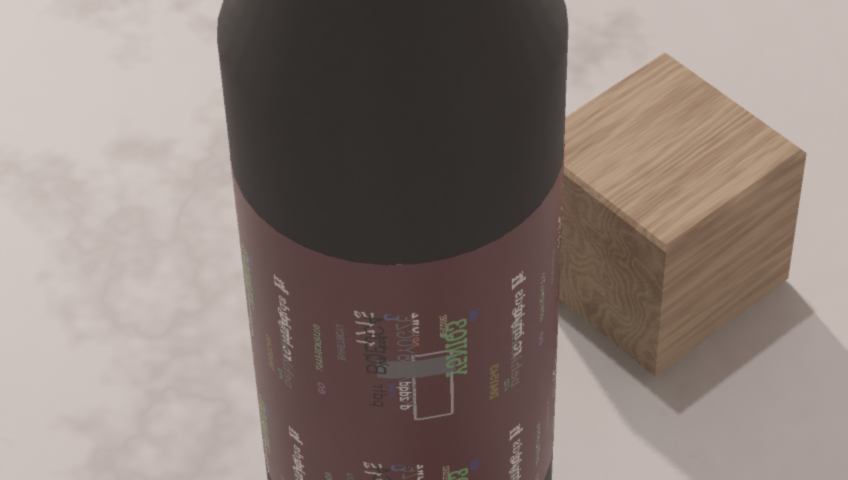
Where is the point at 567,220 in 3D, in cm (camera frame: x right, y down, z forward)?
(4.1, -0.6, 66.5)

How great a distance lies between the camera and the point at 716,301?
0.672 m

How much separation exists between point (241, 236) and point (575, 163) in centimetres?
14.6

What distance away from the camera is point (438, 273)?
50.8 cm

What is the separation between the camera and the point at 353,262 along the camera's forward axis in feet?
1.658

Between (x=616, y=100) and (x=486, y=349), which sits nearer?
(x=486, y=349)

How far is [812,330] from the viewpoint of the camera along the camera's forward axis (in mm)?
685

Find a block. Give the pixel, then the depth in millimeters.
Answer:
(673, 211), 641 millimeters

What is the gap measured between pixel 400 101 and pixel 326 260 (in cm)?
5.0

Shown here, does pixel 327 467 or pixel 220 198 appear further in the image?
pixel 220 198

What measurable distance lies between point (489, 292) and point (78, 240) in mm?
229

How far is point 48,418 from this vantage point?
668 millimetres

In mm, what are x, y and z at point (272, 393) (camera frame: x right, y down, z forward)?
(-37, 37, 565)

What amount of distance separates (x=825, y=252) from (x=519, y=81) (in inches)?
9.72

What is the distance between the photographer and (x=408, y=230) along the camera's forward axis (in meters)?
0.497

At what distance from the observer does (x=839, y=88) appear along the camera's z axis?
2.470 feet

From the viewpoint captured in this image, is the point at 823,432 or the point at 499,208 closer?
the point at 499,208

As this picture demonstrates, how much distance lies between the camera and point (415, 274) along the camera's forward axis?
507 millimetres
